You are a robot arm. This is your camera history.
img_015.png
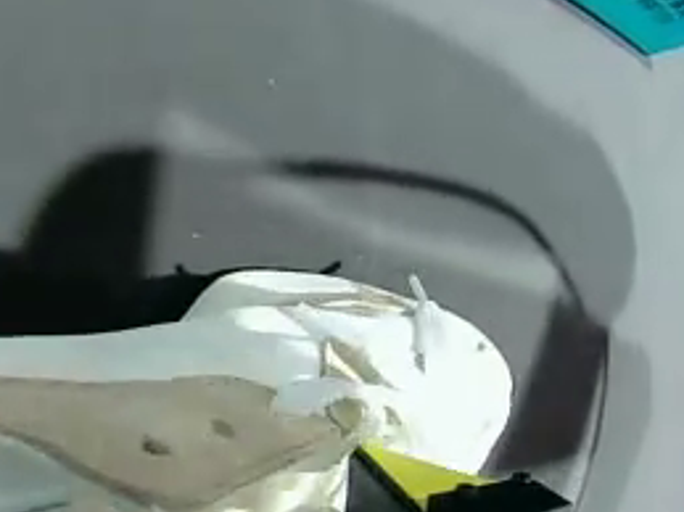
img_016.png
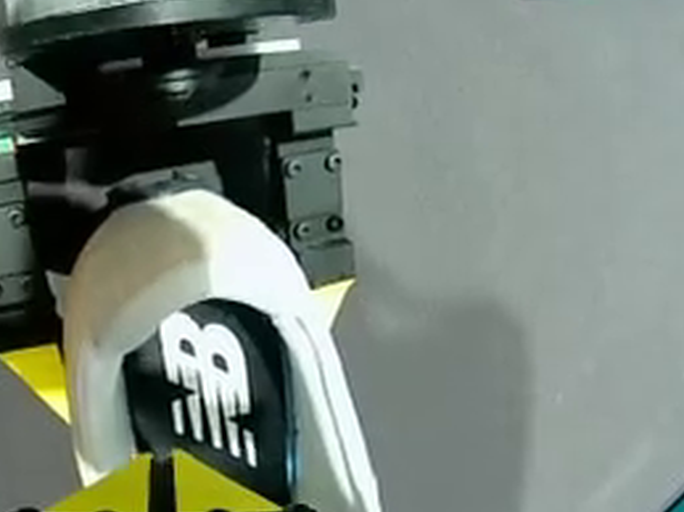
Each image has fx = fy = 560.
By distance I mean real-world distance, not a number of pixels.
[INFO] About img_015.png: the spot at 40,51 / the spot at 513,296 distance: 0.26 m.
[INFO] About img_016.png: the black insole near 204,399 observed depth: 0.18 m.
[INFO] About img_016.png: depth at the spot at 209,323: 0.18 m.
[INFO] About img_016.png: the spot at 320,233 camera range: 0.18 m.
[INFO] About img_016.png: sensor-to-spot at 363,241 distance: 0.25 m.
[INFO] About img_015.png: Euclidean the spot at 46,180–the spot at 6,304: 0.04 m.
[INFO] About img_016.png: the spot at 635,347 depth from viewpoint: 0.34 m.
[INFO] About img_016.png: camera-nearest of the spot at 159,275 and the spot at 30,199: The spot at 159,275.
